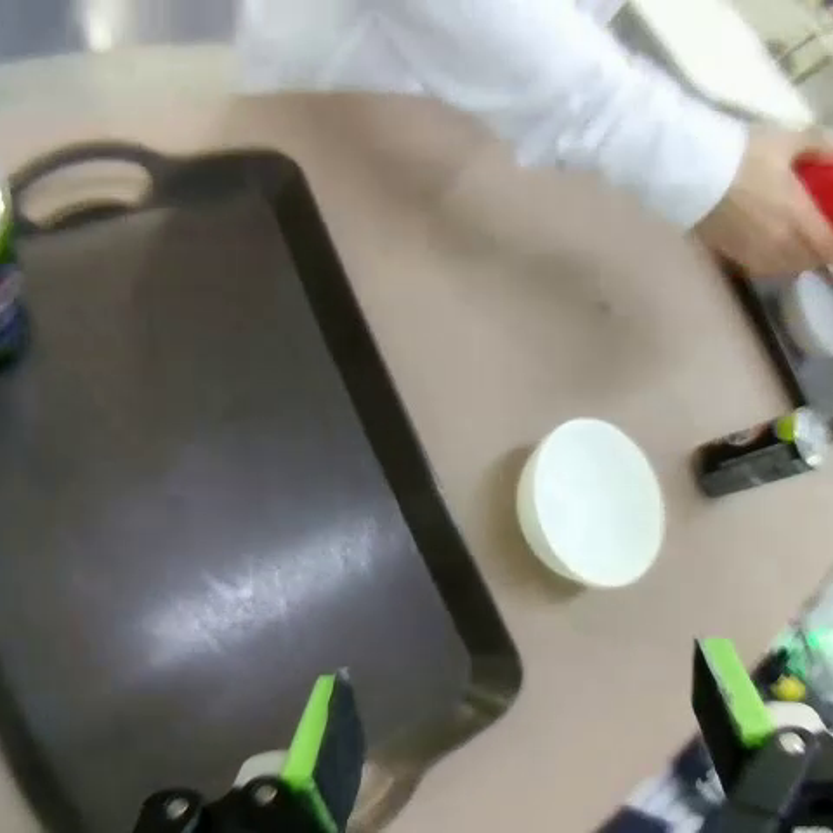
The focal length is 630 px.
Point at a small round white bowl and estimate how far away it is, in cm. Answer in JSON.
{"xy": [590, 504], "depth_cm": 41.2}
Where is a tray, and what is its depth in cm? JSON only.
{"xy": [196, 519], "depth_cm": 31.3}
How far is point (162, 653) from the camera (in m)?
0.283
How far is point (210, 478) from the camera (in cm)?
32.3
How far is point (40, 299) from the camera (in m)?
0.284
